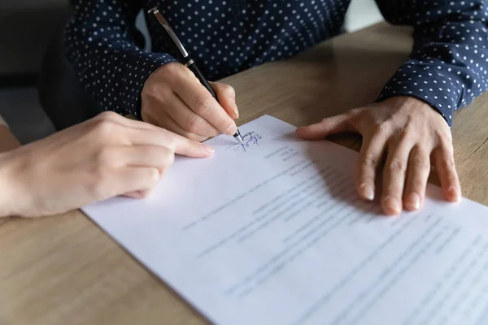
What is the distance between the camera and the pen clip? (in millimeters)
539 mm
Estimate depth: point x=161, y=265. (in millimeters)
428 mm
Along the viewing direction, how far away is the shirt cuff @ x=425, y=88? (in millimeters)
562 mm
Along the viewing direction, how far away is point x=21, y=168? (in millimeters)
464 mm
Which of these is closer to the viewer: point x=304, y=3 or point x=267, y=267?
Point x=267, y=267
